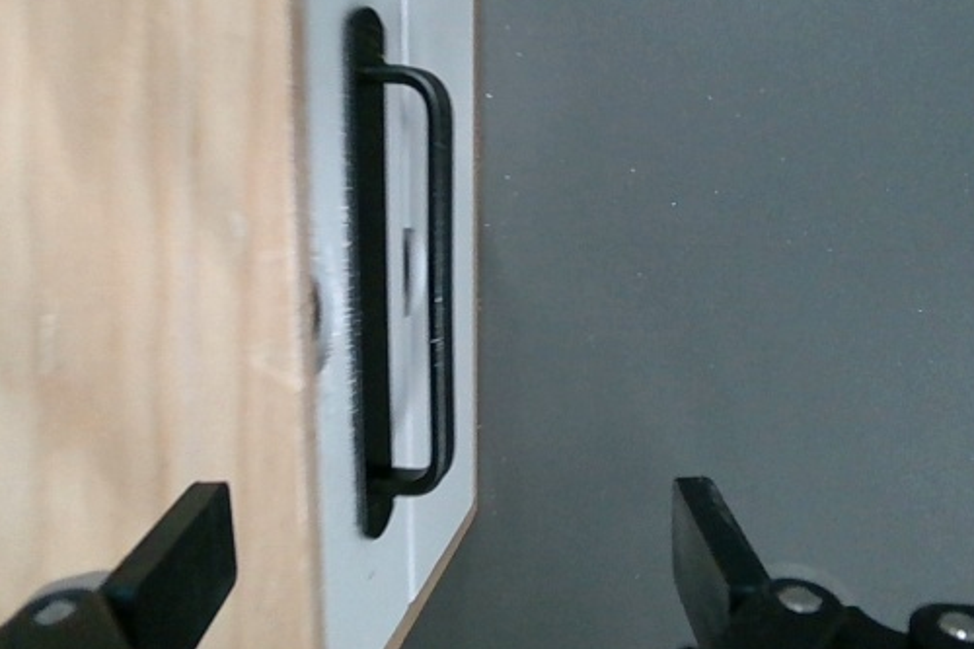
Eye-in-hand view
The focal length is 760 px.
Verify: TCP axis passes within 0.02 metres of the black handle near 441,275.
No
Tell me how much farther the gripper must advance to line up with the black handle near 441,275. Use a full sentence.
The fingertips would come level with the black handle near 441,275 after a forward move of 12.0 centimetres.
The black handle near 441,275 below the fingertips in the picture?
No.
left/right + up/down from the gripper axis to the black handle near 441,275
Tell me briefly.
Go 1.3 centimetres to the left and 4.0 centimetres up.
